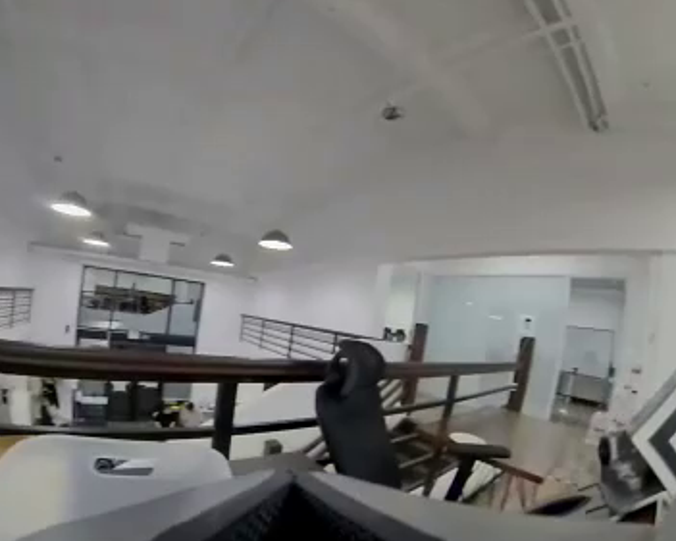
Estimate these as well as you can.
Say how far point (465, 314) is from point (108, 461). Measure in cm.
Answer: approx 531 cm
Camera-to-point (108, 461) range in cm?
Answer: I'd estimate 23 cm.
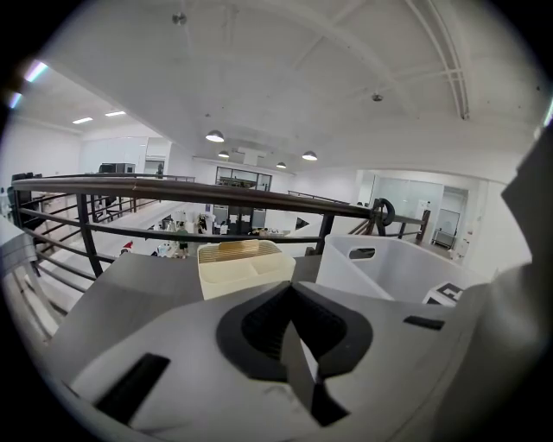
Say how far point (244, 124) is from point (294, 122). Measure in cm.
Answer: approx 171 cm
Camera-to-point (202, 224) range in cm?
Answer: I'd estimate 610 cm.
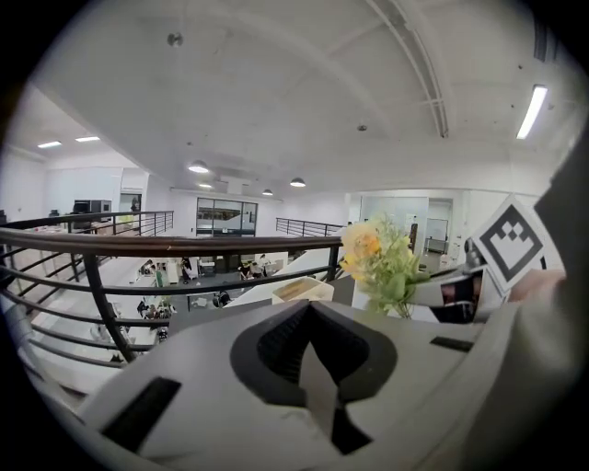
Say how far point (370, 172) is from point (251, 161). Measure in cm.
Answer: approx 409 cm
Camera-to-point (354, 176) range in cm?
Answer: I'd estimate 399 cm.
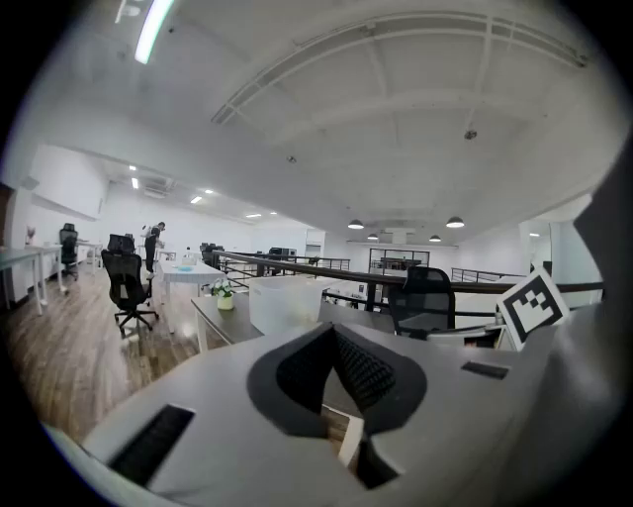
Say how far point (367, 158) is from point (369, 214). Measure in cm.
Answer: approx 298 cm
Camera-to-point (416, 205) range in cm?
Answer: I'd estimate 461 cm.
